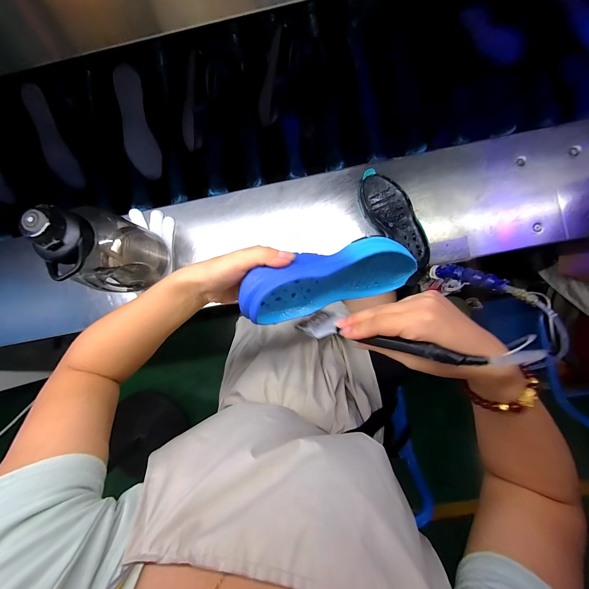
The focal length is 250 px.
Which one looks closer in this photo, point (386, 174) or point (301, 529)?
point (301, 529)

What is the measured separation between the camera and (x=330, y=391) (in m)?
0.40

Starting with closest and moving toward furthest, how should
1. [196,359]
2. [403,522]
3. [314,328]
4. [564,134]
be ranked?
[403,522], [314,328], [564,134], [196,359]

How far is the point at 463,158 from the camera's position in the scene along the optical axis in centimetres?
51.9

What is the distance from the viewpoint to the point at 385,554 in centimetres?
16.4

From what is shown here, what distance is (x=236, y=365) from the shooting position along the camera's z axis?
1.641 feet

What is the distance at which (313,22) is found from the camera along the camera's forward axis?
601 millimetres

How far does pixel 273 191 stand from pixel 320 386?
1.311ft

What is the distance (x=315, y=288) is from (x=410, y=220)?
12.37 inches

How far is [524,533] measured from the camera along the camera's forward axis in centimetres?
20.8

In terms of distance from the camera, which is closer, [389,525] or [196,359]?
[389,525]

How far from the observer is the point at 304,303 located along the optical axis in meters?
0.30

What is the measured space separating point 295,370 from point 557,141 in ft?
2.26

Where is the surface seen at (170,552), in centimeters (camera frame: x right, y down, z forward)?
(-7.5, 15.5, 15.1)

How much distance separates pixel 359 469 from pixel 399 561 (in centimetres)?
6.1

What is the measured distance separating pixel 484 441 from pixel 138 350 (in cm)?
39.8

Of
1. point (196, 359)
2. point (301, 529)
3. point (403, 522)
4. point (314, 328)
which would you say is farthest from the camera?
point (196, 359)

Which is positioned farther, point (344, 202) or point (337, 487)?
point (344, 202)

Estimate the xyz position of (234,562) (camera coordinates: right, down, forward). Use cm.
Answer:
(-3.6, 16.0, 15.0)

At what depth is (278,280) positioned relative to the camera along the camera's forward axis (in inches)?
9.61

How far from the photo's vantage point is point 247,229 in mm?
533

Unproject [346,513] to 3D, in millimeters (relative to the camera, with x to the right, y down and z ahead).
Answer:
(37, 155, 178)

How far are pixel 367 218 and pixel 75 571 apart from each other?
54.7cm
